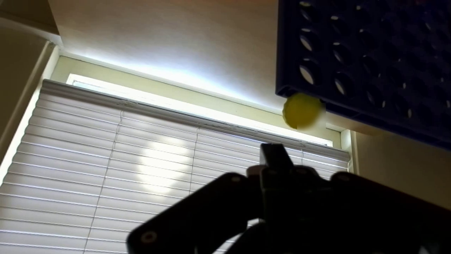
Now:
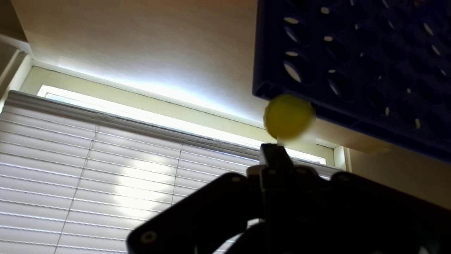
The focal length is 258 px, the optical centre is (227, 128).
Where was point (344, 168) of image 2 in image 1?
[350, 150]
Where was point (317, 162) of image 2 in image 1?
[325, 144]
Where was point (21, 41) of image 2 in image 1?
[52, 34]
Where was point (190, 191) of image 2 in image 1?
[207, 171]
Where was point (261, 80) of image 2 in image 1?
[282, 84]
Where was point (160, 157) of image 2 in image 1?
[179, 140]
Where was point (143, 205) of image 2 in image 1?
[165, 182]
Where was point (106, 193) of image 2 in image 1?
[133, 172]
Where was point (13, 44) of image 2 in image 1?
[43, 36]
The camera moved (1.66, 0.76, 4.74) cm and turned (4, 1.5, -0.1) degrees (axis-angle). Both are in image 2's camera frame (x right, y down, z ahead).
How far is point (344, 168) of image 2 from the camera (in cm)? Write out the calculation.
Same point in image 1: (350, 150)
Lens distortion: small
Without the rotation = (350, 150) rotated by (-4, -1.5, 0.1) degrees = (343, 168)
Shift in x = 343 - 344 = -1 px, too small to triangulate
Depth by eye ≈ 79.7 cm
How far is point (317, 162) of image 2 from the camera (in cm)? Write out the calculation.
Same point in image 1: (325, 144)
Lens distortion: small
Without the rotation = (325, 144) rotated by (-4, -1.5, 0.1) degrees = (318, 162)
Shift in x = 318 - 317 = 1 px, too small to triangulate
Depth by eye ≈ 80.1 cm
